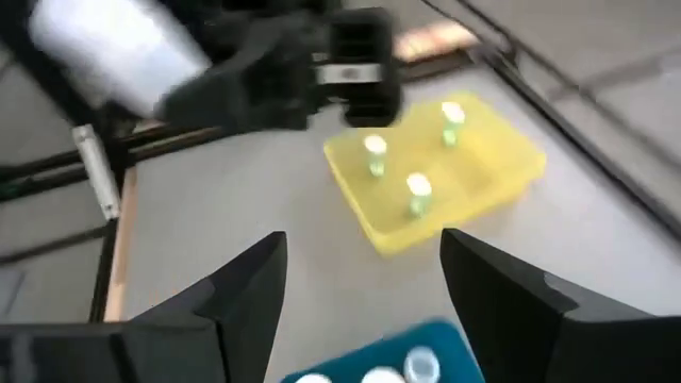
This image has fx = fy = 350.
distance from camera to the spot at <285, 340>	40.6 centimetres.
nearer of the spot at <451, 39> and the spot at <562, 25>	The spot at <451, 39>.
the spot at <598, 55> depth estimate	189.6 centimetres.
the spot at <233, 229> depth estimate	51.4 centimetres.
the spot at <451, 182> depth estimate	51.5 centimetres.
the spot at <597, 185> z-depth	48.0 centimetres.
